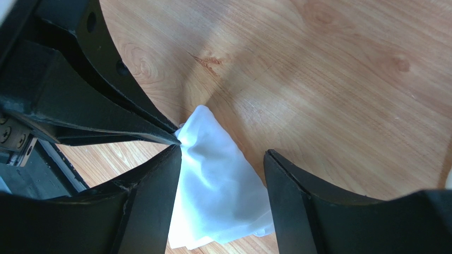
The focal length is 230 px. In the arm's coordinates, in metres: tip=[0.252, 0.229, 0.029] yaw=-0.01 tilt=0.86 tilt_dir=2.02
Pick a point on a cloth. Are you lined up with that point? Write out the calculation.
Cloth: pixel (221, 212)
Spot straight below the gripper: (229, 148)
Error right in the picture ≈ 0.001 m
Error up in the picture ≈ -0.040 m
Picture right, in the arm's axes = (cos(yaw), sin(yaw)) = (cos(-0.01), sin(-0.01)) = (1.000, -0.010)
Picture up, in the arm's axes = (-sin(yaw), cos(yaw)) = (0.010, 1.000)
Move = error right × picture right + error up × picture up = 0.001 × (1.000, -0.010) + (-0.040) × (0.010, 1.000) = (0.001, -0.040) m
Goal = tip + move = (0.252, 0.229) + (0.001, -0.040) = (0.253, 0.189) m
Length of the move = √(0.001² + (-0.040)²) = 0.040 m
Lined up (within 0.02 m)? 0.040 ≥ 0.02, so no
